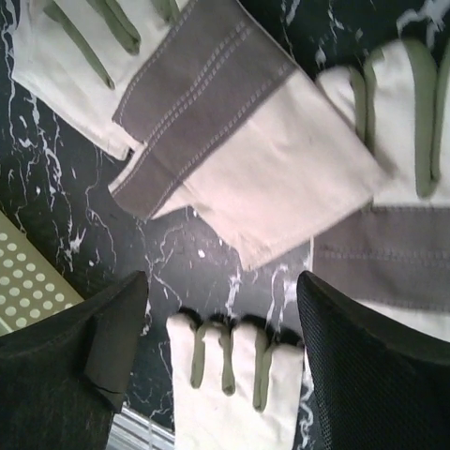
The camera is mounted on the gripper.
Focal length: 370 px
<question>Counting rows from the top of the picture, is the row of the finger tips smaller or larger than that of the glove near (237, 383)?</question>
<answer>Smaller</answer>
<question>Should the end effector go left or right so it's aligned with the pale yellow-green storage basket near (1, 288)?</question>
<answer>left</answer>
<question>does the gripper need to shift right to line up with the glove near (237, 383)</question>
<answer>Yes</answer>
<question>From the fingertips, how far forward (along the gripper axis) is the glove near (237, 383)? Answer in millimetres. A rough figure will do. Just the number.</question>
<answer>28</answer>
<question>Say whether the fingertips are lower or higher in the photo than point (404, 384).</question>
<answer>Higher</answer>
